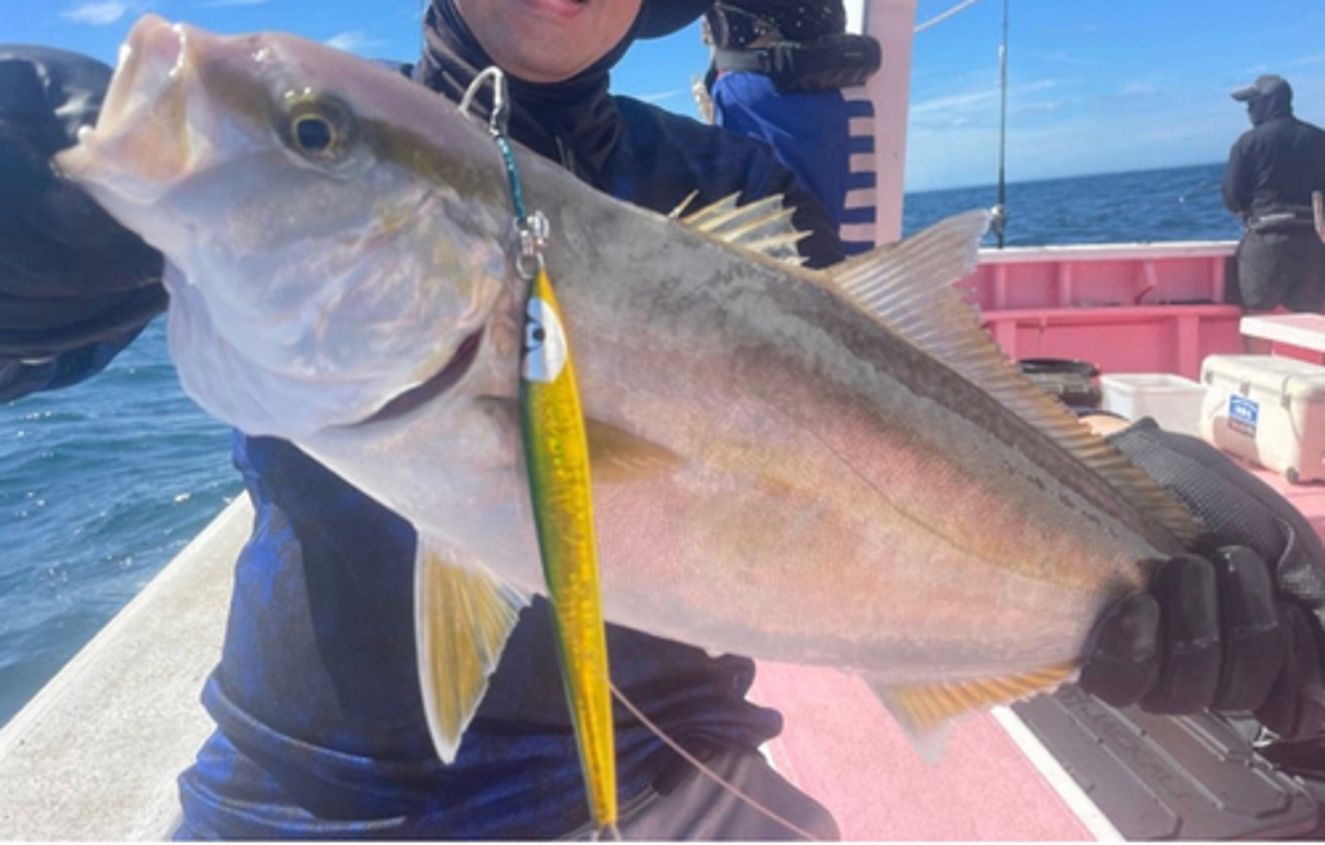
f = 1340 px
Is the gap between the camera and the spot at (557, 94) smaller than 0.7 m?
nope
Is the gap between the camera and the yellow metal jig lure at (563, 494) smaller than 0.3 m?
nope
Is the gap between the camera and the large fish at (679, 385) smaller than 0.3 m?
nope
